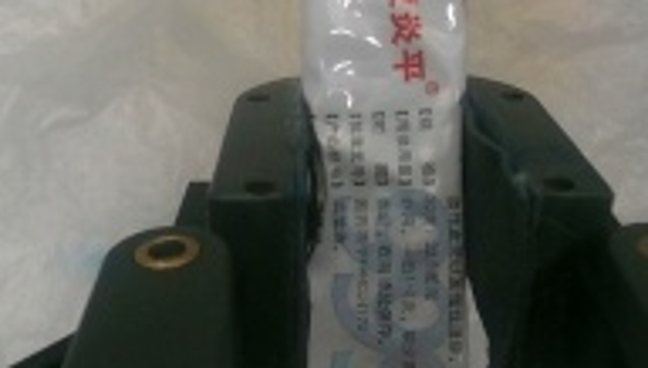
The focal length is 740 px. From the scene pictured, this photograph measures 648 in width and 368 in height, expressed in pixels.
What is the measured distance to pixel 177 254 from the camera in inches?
3.13

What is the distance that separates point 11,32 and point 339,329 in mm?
114

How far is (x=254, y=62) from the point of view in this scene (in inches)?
6.76

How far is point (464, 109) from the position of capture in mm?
98

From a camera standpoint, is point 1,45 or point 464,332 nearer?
point 464,332

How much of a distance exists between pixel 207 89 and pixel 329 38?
76 millimetres

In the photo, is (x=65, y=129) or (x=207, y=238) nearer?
(x=207, y=238)

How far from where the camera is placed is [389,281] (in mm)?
97

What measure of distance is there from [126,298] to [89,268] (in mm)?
77

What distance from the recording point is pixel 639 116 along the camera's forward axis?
0.175m

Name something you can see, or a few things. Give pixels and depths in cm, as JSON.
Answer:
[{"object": "white ointment tube", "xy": [386, 123], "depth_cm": 9.7}]

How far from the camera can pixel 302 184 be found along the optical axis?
0.085m

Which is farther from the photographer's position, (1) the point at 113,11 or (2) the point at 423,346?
(1) the point at 113,11

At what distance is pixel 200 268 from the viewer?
75 millimetres

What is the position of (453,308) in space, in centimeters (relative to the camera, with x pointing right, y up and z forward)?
(1.7, -1.6, 9.6)

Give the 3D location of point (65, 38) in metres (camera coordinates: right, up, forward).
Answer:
(-0.059, 0.033, 0.169)

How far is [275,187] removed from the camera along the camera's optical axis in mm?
82

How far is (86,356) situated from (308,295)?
3.7 centimetres
